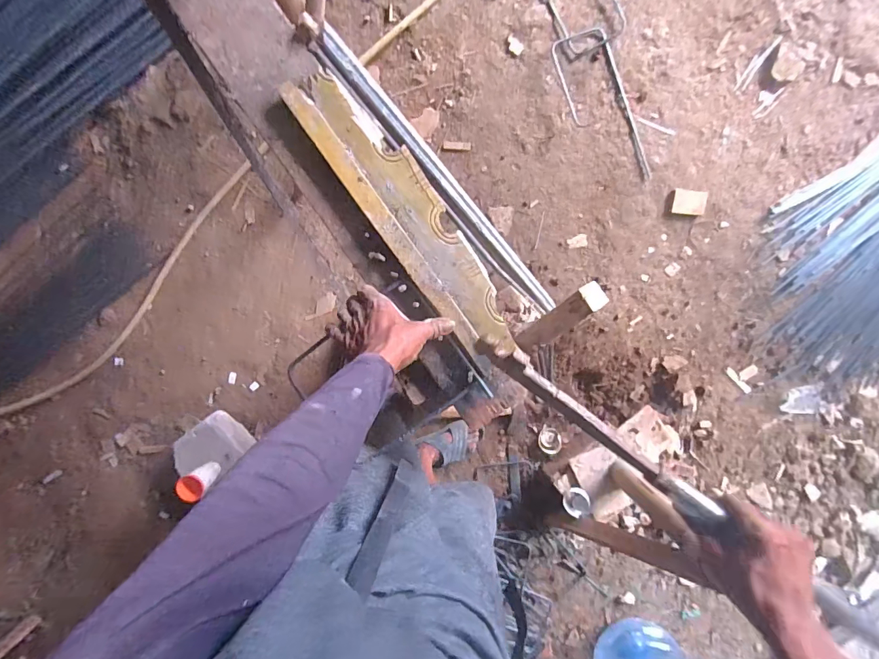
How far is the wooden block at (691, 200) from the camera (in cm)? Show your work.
Endpoints: (672, 201), (706, 205)
Real span ≈ 10.0 cm
Apparent span = √((706 - 672)² + (205 - 201)²) = 34 px
Focal length ≈ 430 px
Distance from the camera = focal length · real span / apparent span = 430 · 10.0 / 34 = 126.5 cm
